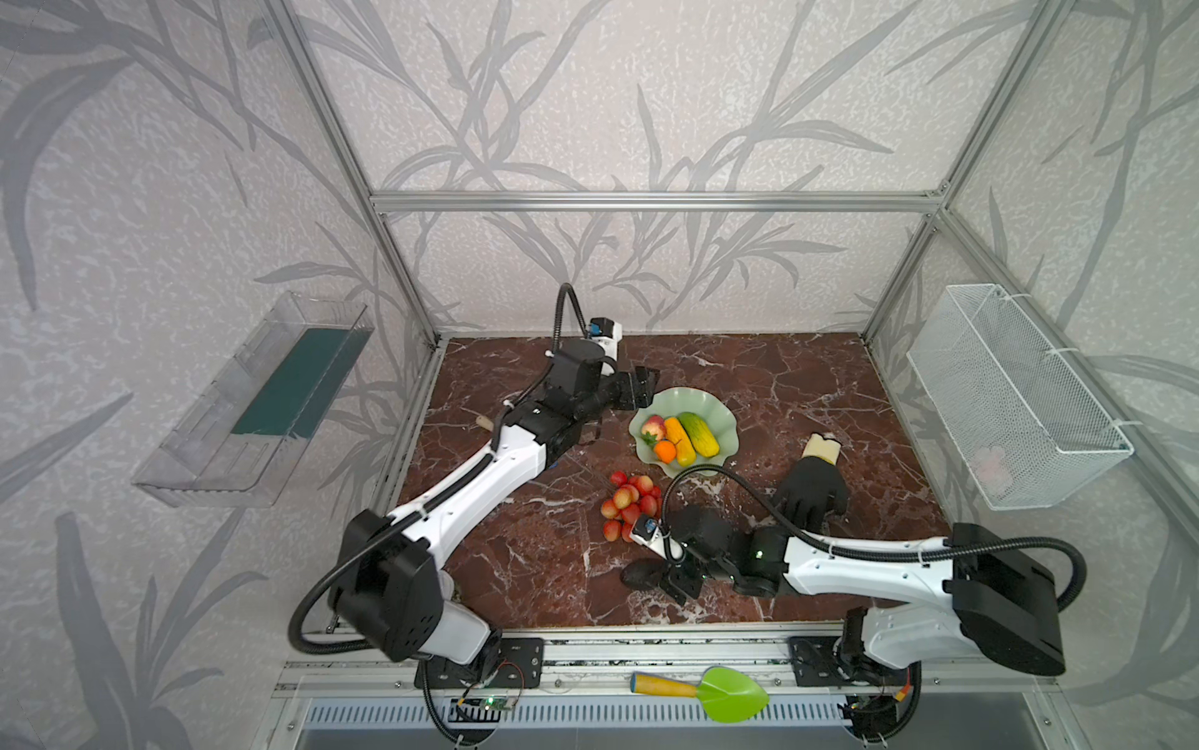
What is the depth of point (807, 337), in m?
1.24
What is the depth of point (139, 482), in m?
0.53
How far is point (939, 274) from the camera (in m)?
1.02
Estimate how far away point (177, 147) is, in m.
0.57
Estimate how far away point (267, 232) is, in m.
0.72
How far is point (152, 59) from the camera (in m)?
0.55
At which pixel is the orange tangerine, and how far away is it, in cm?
(664, 450), 97.5 cm
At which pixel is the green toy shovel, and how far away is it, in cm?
(726, 695), 72.5 cm
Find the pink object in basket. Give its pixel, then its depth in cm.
(992, 469), 74.8 cm
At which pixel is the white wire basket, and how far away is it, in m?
(1048, 445), 0.610 m
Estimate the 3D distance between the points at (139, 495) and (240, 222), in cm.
38.9
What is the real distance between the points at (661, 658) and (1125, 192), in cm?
97.3
